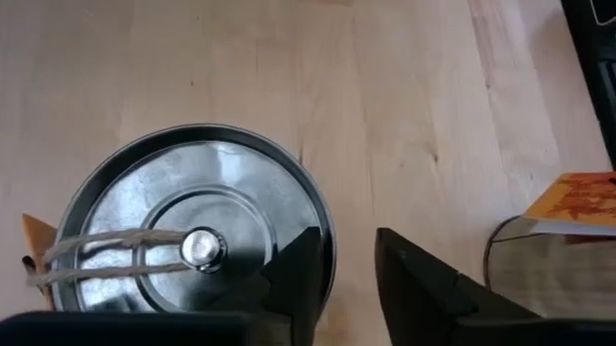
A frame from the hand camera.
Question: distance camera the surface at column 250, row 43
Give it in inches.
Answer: 8.8 in.

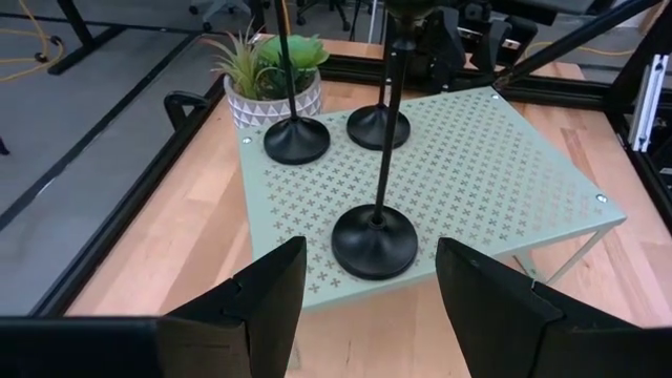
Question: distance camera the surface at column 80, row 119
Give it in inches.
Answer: 76.4 in.

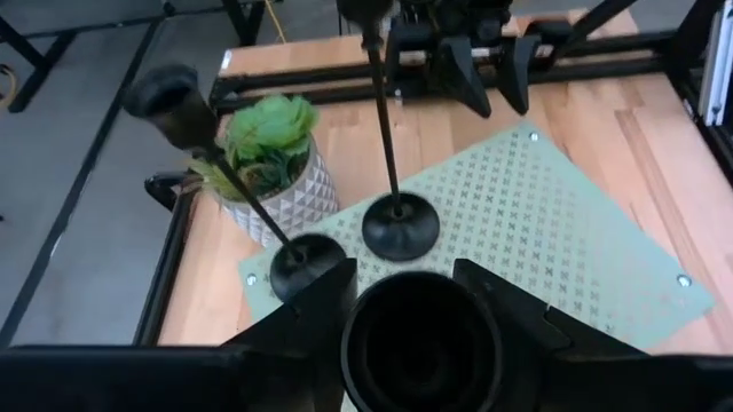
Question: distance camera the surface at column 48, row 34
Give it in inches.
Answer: 99.3 in.

